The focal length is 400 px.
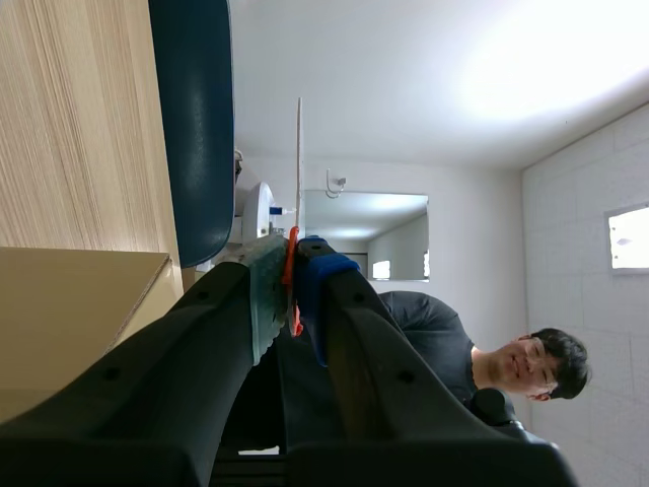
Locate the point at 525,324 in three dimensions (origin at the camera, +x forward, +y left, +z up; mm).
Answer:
(2649, -1311, -557)

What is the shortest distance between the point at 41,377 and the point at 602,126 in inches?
99.78

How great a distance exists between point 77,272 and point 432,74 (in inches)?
68.38

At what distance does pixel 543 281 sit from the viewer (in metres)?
2.502

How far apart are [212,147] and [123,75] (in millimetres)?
209

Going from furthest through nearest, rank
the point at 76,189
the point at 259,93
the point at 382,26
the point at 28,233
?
the point at 259,93 > the point at 382,26 > the point at 76,189 > the point at 28,233

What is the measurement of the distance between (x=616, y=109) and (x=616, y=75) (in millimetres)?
341

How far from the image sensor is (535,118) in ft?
6.601

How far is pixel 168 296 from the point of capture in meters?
0.214

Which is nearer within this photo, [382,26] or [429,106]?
[382,26]

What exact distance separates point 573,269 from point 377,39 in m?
1.711

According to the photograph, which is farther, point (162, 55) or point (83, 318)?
point (162, 55)

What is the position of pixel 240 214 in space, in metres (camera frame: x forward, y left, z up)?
(2.471, 0.557, 0.165)

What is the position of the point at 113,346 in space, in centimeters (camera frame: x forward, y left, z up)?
(15.6, 8.6, -4.2)

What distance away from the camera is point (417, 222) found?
2.831 m

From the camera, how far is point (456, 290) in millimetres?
2662

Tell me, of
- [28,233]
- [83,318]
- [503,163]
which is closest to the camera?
[83,318]

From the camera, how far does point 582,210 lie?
2.191 metres

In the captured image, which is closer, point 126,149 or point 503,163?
point 126,149

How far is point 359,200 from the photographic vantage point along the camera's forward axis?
9.107ft

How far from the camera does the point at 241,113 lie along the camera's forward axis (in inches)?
82.29

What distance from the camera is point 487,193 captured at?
2733 millimetres

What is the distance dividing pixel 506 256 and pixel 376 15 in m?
1.918
